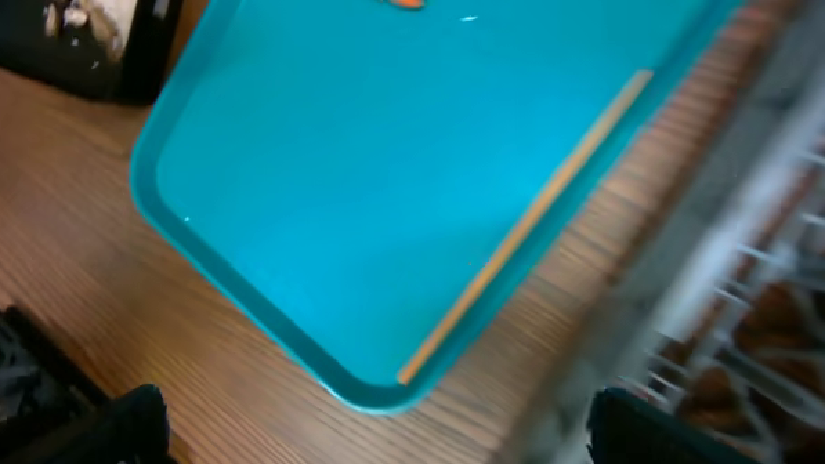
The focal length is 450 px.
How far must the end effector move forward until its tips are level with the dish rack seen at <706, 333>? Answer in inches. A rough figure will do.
5

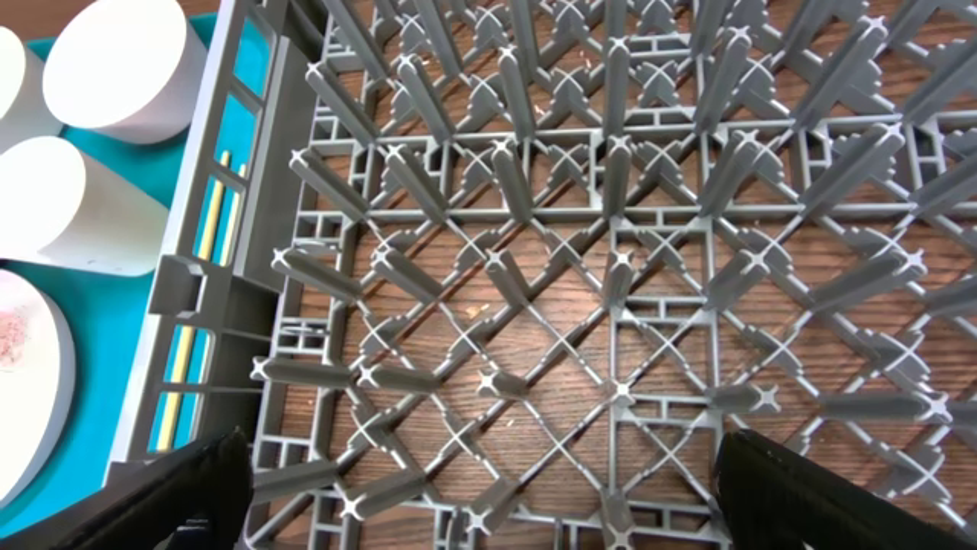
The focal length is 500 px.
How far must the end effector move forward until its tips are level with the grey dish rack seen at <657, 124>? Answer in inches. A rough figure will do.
9

